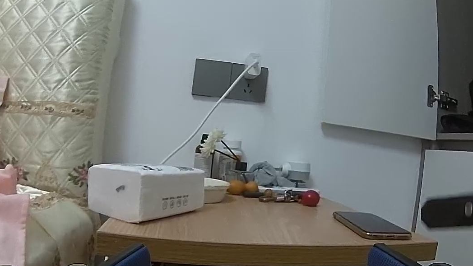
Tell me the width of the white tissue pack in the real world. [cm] 6.1
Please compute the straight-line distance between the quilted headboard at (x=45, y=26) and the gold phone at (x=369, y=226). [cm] 68.7
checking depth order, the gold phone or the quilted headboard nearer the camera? gold phone
